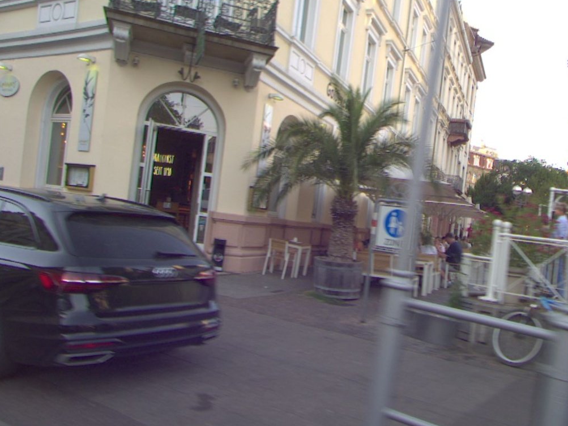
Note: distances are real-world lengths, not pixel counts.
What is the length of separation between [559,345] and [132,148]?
9.03 meters

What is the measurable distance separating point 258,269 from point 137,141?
12.3ft

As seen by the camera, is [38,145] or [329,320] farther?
[38,145]

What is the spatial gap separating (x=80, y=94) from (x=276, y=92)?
13.6 ft

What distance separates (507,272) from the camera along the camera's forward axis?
21.4ft

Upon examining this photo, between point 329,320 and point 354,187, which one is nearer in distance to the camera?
point 329,320

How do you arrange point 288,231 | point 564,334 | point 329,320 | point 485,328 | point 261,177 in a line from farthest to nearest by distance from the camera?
point 288,231, point 261,177, point 329,320, point 485,328, point 564,334

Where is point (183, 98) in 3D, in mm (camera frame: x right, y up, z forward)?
(-2239, 2503, 13214)

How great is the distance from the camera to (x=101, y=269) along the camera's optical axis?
4185 millimetres

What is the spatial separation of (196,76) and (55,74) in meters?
3.48

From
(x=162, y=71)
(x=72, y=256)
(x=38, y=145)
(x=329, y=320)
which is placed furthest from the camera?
(x=38, y=145)

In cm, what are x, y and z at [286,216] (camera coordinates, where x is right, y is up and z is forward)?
(11, -10, 1531)

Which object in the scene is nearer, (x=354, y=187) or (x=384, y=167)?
(x=384, y=167)

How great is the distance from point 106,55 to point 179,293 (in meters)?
8.56

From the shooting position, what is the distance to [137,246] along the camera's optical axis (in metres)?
4.62

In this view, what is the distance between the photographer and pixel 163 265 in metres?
4.56

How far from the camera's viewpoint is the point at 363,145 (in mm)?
10761

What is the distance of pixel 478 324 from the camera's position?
654 centimetres

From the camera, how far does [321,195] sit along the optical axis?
58.9 feet

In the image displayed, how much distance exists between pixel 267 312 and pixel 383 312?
8.01 feet

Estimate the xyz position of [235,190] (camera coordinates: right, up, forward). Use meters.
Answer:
(-1.03, 0.46, 12.50)

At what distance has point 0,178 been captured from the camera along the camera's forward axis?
46.9ft

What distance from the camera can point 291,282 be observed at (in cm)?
1257
